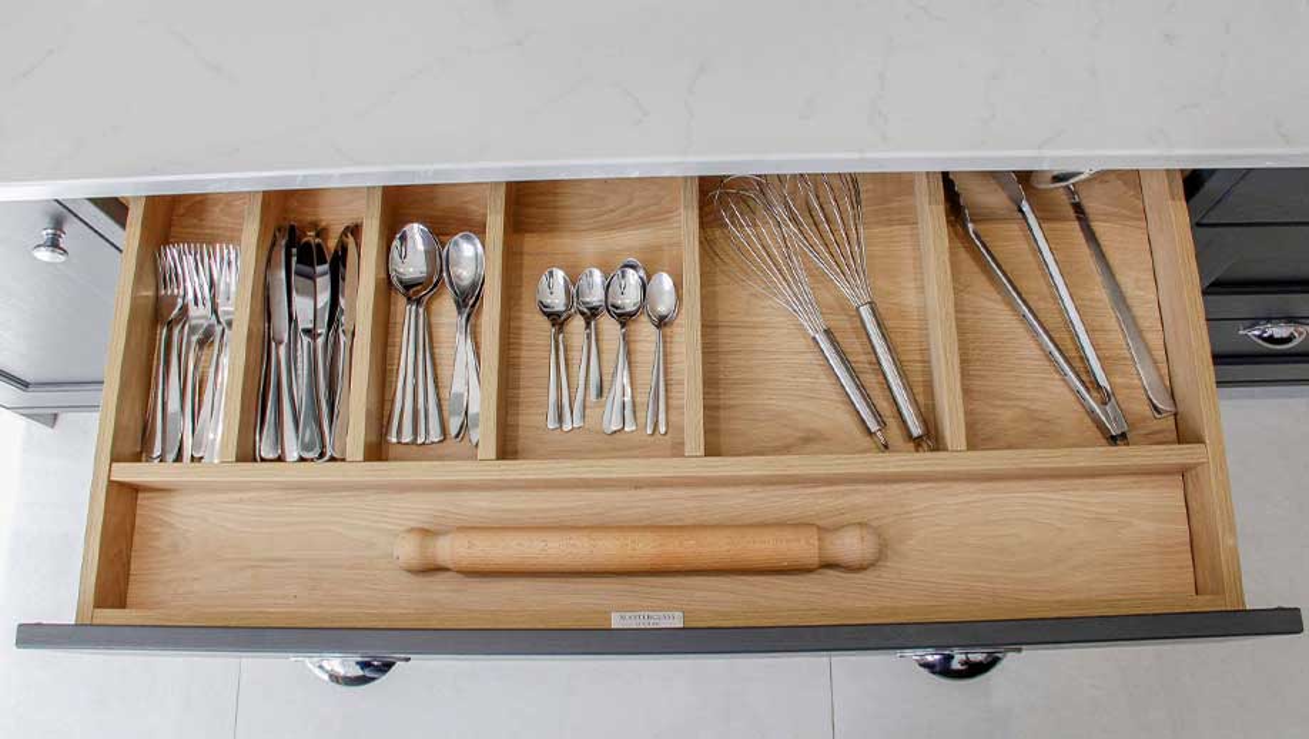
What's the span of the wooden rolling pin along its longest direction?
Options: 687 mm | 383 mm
383 mm

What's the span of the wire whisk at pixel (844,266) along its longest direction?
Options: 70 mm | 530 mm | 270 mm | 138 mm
270 mm

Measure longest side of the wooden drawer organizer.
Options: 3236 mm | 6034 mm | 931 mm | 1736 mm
931 mm

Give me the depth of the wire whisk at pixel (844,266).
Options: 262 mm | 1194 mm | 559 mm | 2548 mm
1194 mm

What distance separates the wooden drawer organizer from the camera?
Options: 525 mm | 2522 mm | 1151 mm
1151 mm

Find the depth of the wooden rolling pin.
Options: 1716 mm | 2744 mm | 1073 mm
1073 mm

